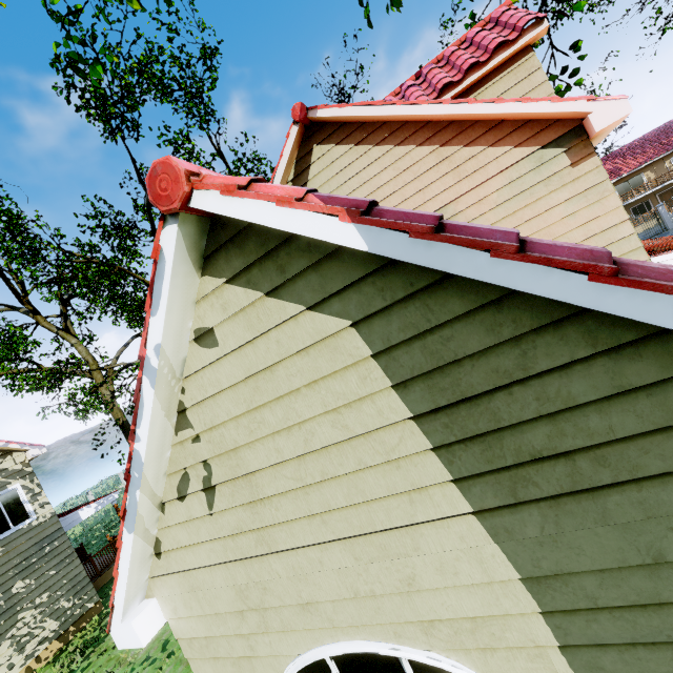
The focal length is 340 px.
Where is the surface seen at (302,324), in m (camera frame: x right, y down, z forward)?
(-0.25, -0.09, 2.48)

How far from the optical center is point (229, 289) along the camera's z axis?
2.65 metres

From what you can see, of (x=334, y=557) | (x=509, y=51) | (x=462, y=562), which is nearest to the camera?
(x=462, y=562)

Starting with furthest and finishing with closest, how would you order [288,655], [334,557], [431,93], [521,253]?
[431,93], [288,655], [334,557], [521,253]

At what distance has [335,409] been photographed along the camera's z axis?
2.52m

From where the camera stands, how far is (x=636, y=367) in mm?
1800

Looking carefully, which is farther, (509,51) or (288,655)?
(509,51)

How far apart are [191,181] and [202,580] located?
3770 millimetres

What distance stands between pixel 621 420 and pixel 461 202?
5.49m

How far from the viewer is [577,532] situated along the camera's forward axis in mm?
2055

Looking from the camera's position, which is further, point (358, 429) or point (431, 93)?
point (431, 93)

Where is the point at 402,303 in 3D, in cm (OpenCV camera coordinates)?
(43, -22, 219)

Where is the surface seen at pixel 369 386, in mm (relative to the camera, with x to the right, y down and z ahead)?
(234, 352, 2373)

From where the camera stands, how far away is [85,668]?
933cm

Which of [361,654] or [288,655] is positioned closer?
[361,654]

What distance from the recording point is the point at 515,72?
20.0ft

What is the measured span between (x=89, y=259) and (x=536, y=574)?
23.2 m

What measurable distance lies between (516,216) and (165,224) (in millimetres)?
5997

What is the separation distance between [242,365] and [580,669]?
3105 millimetres

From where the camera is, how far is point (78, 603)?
1181cm

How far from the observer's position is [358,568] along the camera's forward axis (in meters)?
2.70

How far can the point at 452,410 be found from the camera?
2205mm

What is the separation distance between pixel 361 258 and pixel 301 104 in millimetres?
6225
